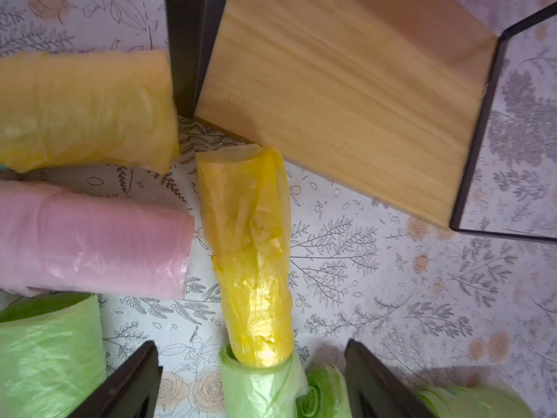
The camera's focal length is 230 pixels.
Is the yellow roll near column 244, row 187 within 2in of the gripper's line of approach?
Answer: Yes
How much higher or lower than the tool line is the pink roll near column 21, row 237, as seen by the wrist camera? Give it in inches.
Answer: Up 1.0in
What two moves in the plane at right angles to the fingers would put the TCP in line with the light green roll near column 325, row 402? Give it in inches.
Answer: Right 2.2in / down 4.6in
The pink roll near column 21, row 237, left of the hand or right of it?
Answer: Left
Give me the range from the camera to the light green roll near column 325, row 402. Give it in inches.
Answer: 7.2in
